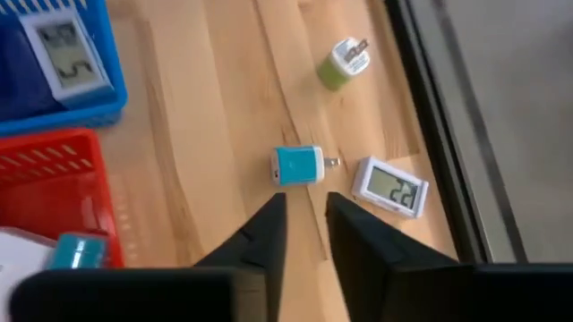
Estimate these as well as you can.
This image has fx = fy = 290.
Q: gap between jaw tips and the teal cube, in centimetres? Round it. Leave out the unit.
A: 11
